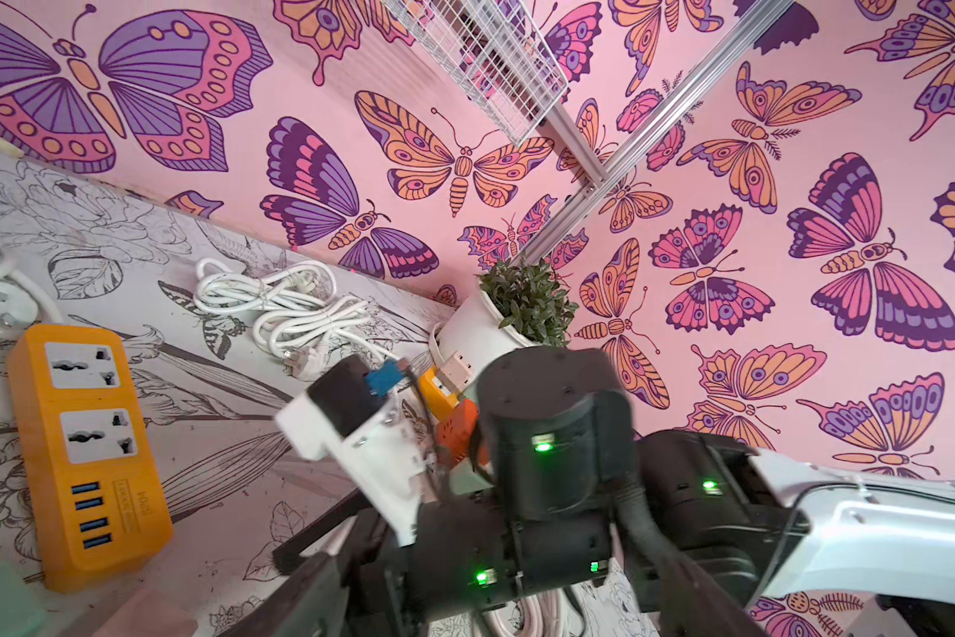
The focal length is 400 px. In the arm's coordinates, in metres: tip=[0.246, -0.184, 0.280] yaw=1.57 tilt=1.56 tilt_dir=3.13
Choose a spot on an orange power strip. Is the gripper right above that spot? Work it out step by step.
Orange power strip: at (103, 524)
Spot straight below the gripper: below the image
Error right in the image ≈ -0.100 m
Error up in the image ≈ 0.103 m
Image right, in the arm's axes = (cos(yaw), sin(yaw)) = (cos(1.57), sin(1.57)) = (0.001, 1.000)
Image up, in the arm's axes = (-sin(yaw), cos(yaw)) = (-1.000, 0.001)
Move = error right * image right + error up * image up = -0.100 * (0.001, 1.000) + 0.103 * (-1.000, 0.001) = (-0.103, -0.100) m
Target = tip + move = (0.246, -0.184) + (-0.103, -0.100) = (0.143, -0.284) m
Distance to move = sqrt((-0.103)^2 + (-0.100)^2) = 0.144 m
Lined up (within 0.02 m)? 0.144 >= 0.02, so no
